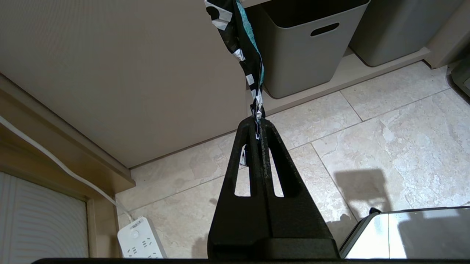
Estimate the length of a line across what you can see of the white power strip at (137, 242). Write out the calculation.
True size: about 9.5 cm
Opposite edges: (121, 249), (157, 235)
Size in the image = sqrt((157 - 121)^2 + (249 - 235)^2) = 39 px
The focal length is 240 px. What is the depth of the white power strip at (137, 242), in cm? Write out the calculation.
Distance = focal length * true size / size in the image = 240 * 9.5 / 39 = 58.5 cm
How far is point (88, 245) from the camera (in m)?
0.544
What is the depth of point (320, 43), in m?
0.613
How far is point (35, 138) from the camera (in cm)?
42.0
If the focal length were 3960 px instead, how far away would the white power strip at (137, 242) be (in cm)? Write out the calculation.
Distance = focal length * true size / size in the image = 3960 * 9.5 / 39 = 964.6 cm
